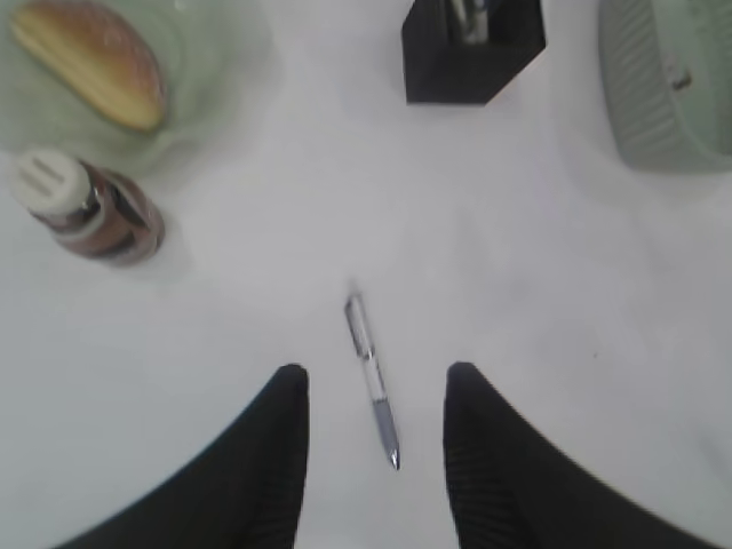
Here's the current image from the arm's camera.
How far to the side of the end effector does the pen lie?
0.6 cm left
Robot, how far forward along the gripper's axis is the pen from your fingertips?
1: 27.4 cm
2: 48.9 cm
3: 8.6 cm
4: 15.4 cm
1
